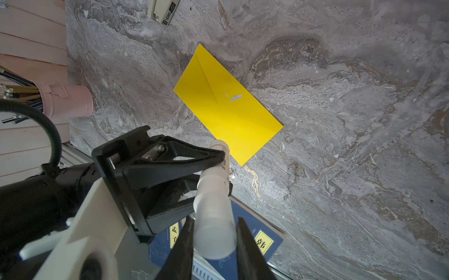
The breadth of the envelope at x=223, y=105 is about 10.8 cm.
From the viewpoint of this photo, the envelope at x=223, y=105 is 31.5 cm away.
